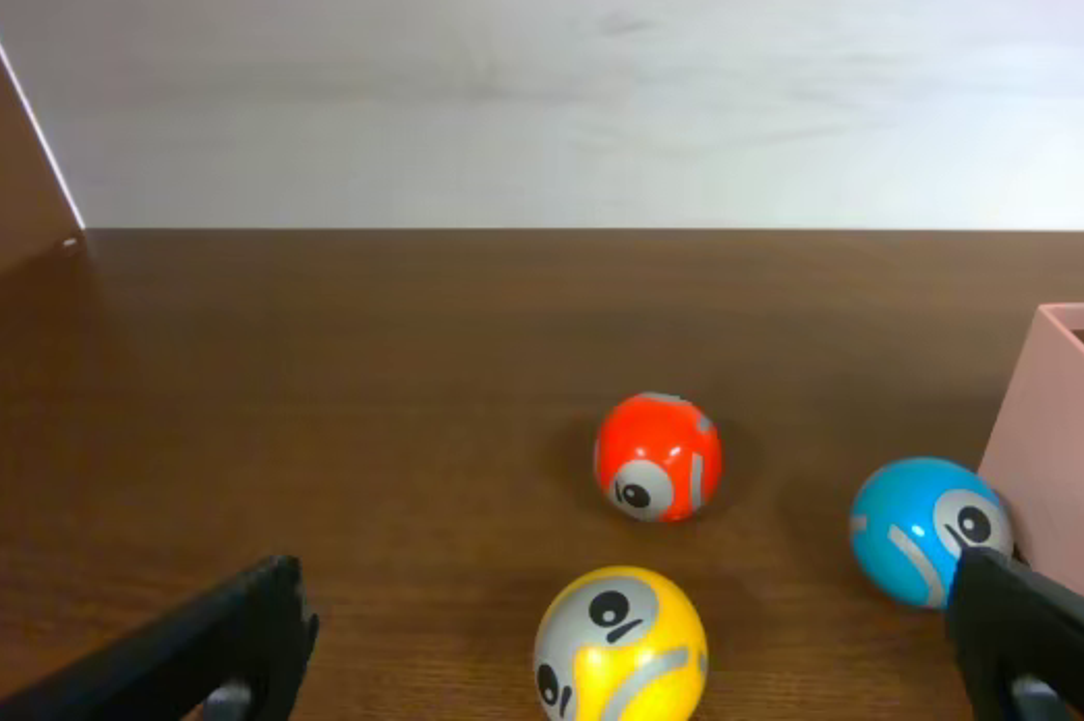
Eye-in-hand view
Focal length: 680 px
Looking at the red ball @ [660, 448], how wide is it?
2.2in

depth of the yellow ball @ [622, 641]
8.0in

